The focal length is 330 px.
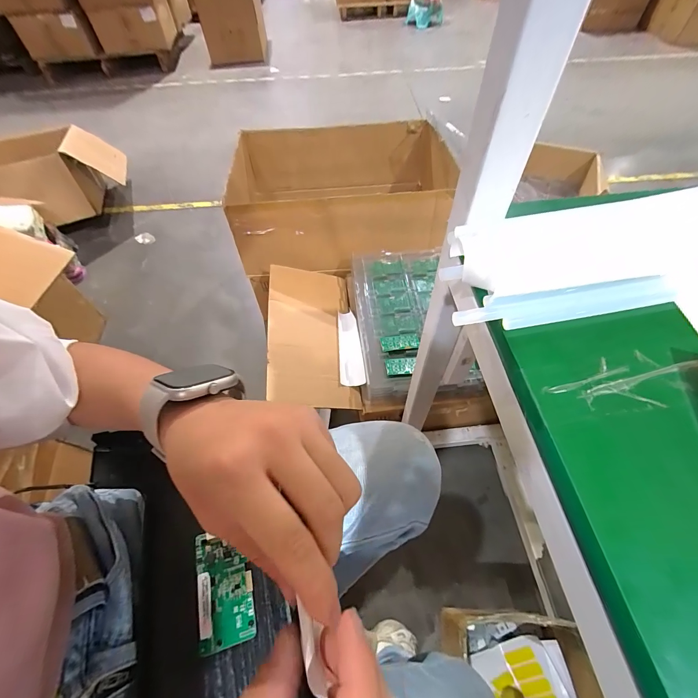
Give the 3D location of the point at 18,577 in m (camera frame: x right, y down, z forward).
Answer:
(-0.211, 0.146, 0.208)

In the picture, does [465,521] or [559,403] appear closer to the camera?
[559,403]

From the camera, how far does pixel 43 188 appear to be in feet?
4.998

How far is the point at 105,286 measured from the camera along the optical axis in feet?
4.834

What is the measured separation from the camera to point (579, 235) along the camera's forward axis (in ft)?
1.012

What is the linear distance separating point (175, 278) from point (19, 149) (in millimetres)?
927

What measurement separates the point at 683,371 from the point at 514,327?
0.112 m

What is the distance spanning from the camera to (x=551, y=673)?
0.652 m

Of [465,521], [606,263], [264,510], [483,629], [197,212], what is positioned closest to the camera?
[264,510]

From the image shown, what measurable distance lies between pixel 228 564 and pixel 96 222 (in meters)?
1.944

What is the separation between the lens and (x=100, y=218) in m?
1.631

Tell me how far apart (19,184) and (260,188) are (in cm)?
115.4

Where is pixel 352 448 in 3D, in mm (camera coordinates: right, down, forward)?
(4, 117, 385)

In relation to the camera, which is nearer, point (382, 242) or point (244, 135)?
point (382, 242)

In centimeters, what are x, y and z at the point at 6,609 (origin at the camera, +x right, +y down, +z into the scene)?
(-20.7, 15.7, 19.7)

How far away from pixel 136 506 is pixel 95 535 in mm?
54

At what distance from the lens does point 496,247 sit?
1.023 ft

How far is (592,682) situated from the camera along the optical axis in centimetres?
59.6

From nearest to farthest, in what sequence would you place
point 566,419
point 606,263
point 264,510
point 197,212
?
point 264,510
point 566,419
point 606,263
point 197,212

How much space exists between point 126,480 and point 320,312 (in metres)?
0.659

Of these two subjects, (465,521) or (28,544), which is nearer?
(28,544)

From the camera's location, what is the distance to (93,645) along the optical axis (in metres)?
0.267

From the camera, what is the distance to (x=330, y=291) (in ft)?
3.373
